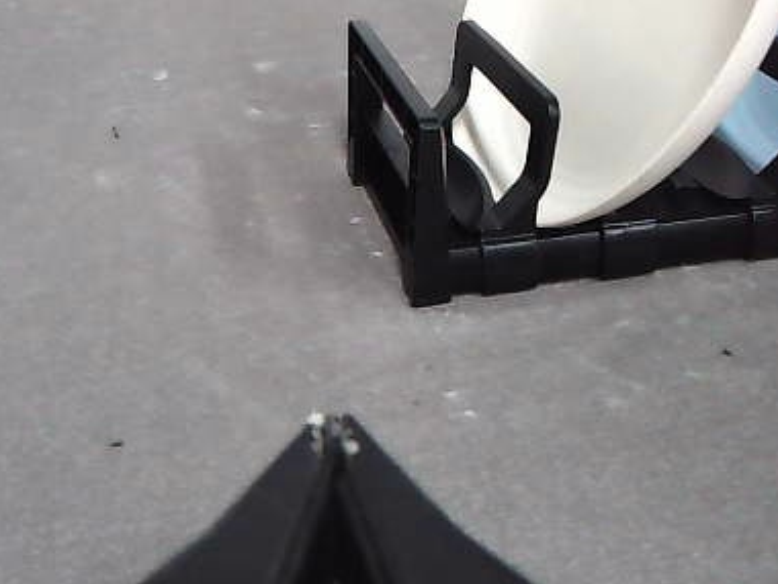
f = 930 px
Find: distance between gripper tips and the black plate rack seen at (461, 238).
24.6 cm

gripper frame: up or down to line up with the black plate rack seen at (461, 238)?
down

